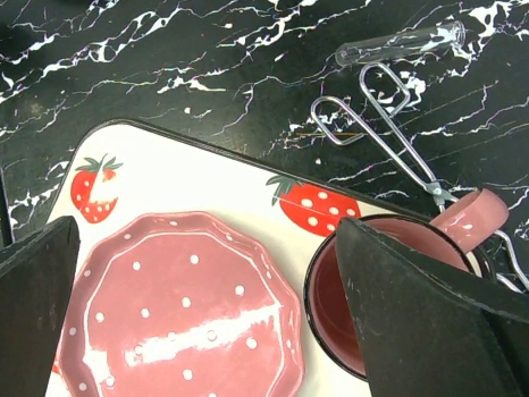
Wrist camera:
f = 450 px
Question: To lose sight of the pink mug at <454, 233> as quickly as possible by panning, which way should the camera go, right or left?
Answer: Left

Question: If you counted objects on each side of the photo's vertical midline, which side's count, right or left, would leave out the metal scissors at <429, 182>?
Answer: Left

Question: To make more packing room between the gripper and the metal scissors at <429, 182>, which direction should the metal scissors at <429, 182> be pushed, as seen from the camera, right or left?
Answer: Right

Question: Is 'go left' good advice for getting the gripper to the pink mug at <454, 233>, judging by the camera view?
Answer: No

